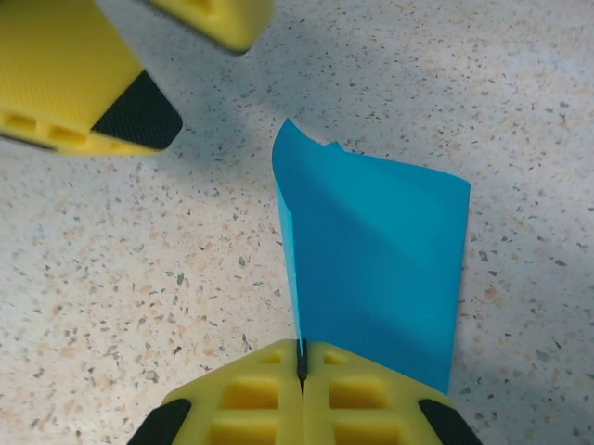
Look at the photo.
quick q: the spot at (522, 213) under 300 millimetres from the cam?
yes
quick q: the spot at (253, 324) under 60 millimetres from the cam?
no
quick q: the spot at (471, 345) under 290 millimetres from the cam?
yes
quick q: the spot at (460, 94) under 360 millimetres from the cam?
yes
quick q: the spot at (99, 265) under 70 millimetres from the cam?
no
